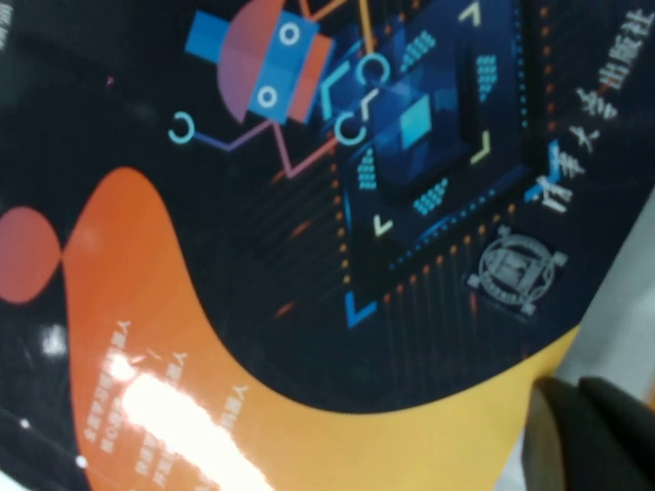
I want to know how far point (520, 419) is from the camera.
approx. 12.8 cm
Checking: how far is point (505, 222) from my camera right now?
approx. 12.2 cm
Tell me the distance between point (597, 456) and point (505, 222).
approx. 5.0 cm
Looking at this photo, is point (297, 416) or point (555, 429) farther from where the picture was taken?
point (297, 416)
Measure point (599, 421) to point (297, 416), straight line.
approx. 6.8 cm
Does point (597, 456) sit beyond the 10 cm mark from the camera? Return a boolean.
false
